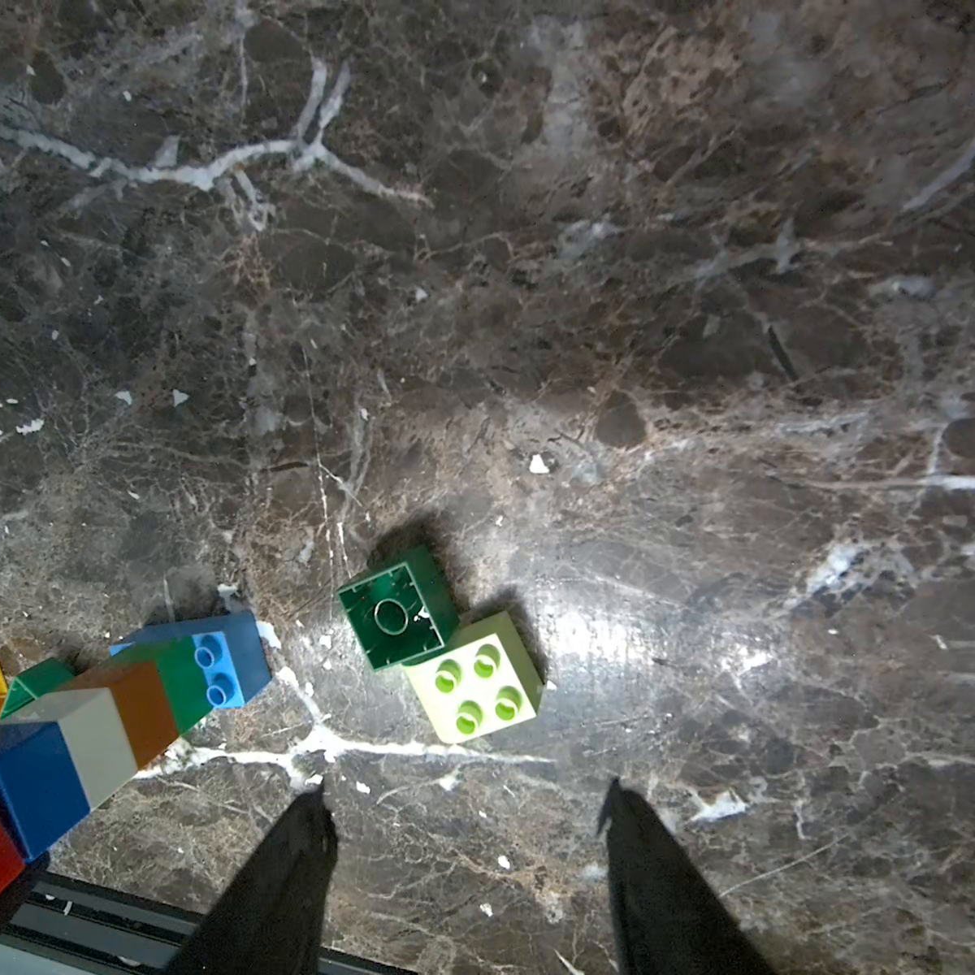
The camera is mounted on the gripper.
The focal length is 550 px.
Are my fingertips within 3.4 inches of the dark green brick at pixel (396,615)?
Answer:
No.
from the fingertips, is the lime brick at pixel (478,680) under 9 inches away
Answer:
Yes.
